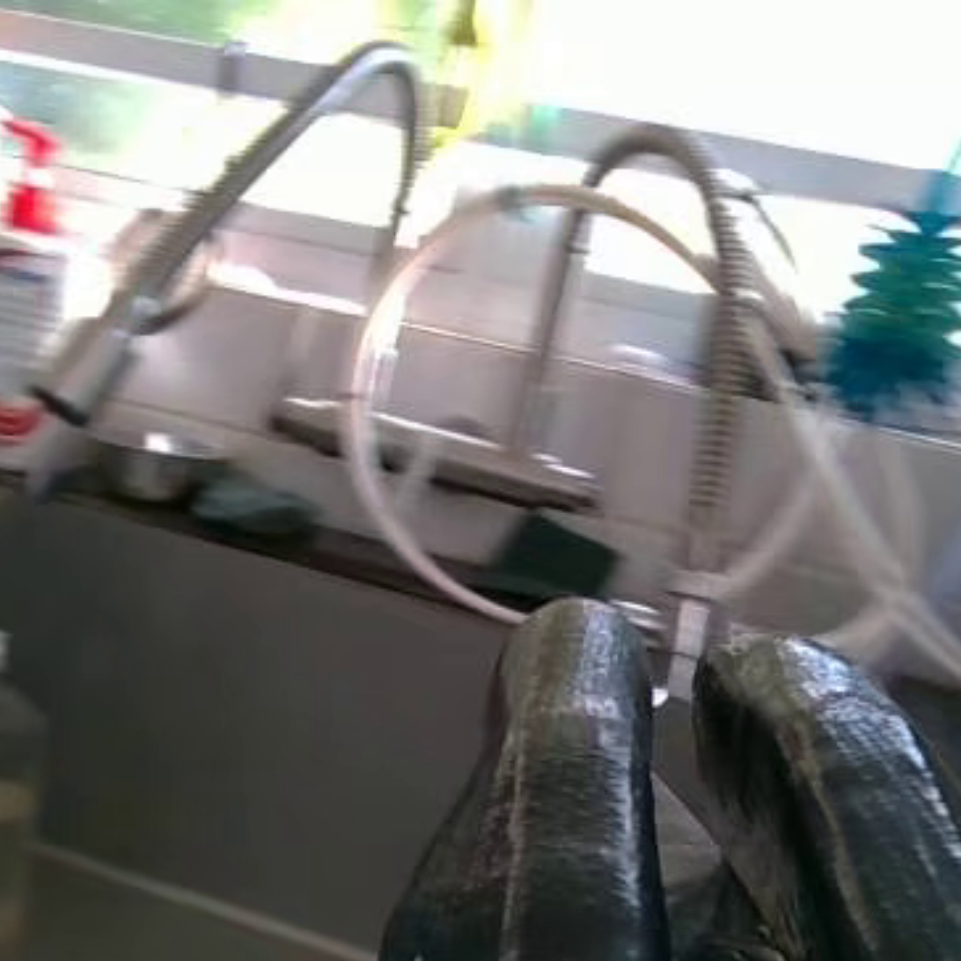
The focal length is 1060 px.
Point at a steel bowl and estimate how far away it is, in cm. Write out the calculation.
Location: (146, 463)
Edge pixels: (99, 465), (225, 465)
Apparent size = 225 − 99 = 126 px
True size ≈ 7.0 cm
Distance = focal length × true size / apparent size = 1060 × 7.0 / 126 = 58.9 cm
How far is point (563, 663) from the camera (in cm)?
8.5
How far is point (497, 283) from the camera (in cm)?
57.9
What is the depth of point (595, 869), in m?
0.06
